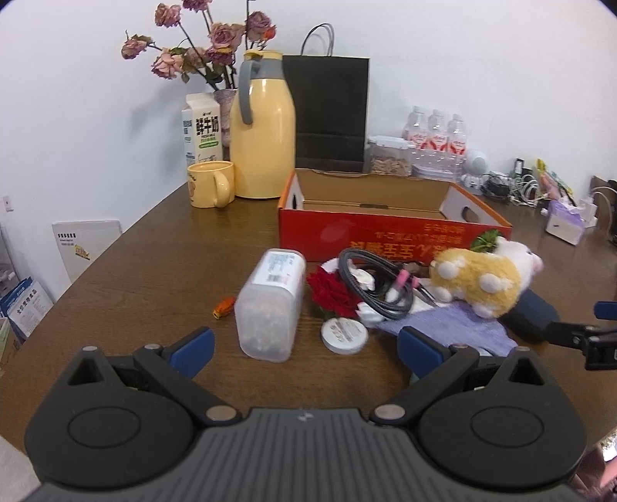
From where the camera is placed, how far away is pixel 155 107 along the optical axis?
691mm

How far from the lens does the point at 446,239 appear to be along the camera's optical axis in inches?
13.34

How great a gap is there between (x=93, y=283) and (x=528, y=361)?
0.43 m

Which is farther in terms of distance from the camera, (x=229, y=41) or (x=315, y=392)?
(x=229, y=41)

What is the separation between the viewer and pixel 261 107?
48.5cm

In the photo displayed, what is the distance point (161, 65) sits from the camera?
0.44 meters

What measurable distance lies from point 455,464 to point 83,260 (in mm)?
1319

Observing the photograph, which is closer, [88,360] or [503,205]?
[88,360]

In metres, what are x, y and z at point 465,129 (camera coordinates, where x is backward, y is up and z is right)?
(-0.704, 0.386, 0.478)

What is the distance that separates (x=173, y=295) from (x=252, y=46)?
1.810ft

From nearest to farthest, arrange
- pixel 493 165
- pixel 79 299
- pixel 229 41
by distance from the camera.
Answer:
pixel 79 299, pixel 229 41, pixel 493 165

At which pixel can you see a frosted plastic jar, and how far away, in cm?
[270,305], 20.4 cm

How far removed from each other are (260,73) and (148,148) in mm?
491

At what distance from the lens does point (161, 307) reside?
27.9 centimetres

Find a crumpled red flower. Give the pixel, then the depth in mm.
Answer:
(332, 294), 257 mm

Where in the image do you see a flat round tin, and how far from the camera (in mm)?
(344, 335), 244 mm

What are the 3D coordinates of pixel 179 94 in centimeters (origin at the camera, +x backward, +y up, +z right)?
(-67.6, 47.0, -36.3)

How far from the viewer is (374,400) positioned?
19.5 centimetres

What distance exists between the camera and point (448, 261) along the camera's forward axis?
26.6 centimetres

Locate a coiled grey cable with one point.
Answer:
(370, 286)

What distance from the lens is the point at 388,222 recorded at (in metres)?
0.33
